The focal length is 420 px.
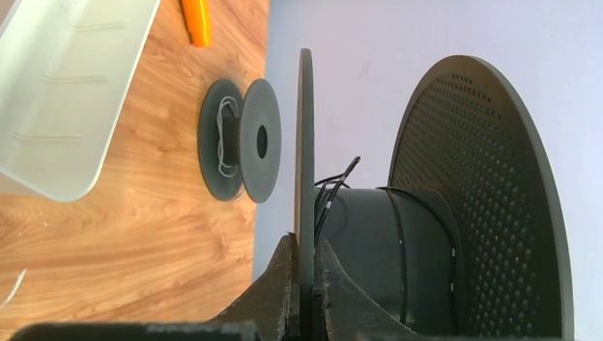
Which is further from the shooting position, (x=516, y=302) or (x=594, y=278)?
(x=594, y=278)

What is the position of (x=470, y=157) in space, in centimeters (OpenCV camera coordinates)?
(6.2, -0.4, 15.2)

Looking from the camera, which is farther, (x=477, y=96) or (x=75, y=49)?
(x=75, y=49)

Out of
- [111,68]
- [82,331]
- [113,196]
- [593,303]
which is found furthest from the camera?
[593,303]

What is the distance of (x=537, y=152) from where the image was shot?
0.380 feet

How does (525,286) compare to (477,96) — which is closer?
(525,286)

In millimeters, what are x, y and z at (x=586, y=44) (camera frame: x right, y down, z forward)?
(560, -247, 819)

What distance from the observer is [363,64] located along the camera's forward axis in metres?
0.920

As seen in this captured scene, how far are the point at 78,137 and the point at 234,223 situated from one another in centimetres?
45.3

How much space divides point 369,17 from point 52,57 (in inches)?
28.16

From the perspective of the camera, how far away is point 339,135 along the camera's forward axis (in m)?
0.916

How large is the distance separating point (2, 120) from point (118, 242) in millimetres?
176

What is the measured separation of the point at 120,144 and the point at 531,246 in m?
0.420

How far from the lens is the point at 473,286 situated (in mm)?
142

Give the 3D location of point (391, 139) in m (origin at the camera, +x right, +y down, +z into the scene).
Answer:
(0.192, -0.065, 0.889)

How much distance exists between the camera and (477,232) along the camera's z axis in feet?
0.468

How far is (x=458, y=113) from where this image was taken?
165 millimetres

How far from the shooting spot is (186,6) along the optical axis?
546mm

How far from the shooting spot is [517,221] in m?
0.119

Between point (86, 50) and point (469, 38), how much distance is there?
29.90 inches

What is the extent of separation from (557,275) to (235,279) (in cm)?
70.7

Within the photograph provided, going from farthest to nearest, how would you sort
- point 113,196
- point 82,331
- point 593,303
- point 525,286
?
point 593,303
point 113,196
point 525,286
point 82,331

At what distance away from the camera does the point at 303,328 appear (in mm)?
84
